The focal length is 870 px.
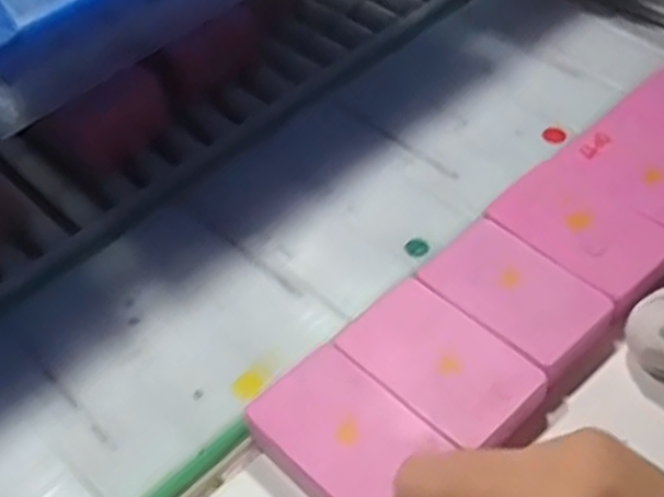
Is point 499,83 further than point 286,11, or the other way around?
point 286,11

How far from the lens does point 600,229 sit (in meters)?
0.36

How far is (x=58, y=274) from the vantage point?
380 mm

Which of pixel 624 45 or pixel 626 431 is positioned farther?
pixel 624 45

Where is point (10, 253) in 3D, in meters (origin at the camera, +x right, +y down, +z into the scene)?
(-0.148, 0.002, 0.401)

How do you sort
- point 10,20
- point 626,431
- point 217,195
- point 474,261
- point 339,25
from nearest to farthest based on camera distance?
point 10,20 → point 626,431 → point 474,261 → point 217,195 → point 339,25

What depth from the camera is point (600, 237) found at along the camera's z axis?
0.35 m

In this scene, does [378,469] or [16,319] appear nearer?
[378,469]

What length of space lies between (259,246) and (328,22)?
182 millimetres

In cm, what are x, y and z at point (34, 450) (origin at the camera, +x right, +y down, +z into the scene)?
(-11.1, 7.5, 32.4)

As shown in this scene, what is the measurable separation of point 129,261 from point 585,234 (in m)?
0.19

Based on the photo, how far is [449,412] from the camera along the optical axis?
307 mm

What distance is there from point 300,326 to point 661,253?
14.9 cm

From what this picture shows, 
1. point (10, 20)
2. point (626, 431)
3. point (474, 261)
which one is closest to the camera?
point (10, 20)

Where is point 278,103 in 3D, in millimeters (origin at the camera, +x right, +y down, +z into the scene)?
(-28, -76, 455)

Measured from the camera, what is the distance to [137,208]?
1.345ft

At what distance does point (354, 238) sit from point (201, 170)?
91 millimetres

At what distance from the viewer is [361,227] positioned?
1.267 ft

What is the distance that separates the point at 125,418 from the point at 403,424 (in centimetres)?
10.6

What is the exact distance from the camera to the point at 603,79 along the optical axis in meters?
0.43

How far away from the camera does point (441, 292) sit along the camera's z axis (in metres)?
0.34

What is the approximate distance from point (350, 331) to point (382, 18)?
0.23m

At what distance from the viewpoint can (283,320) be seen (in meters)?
0.35
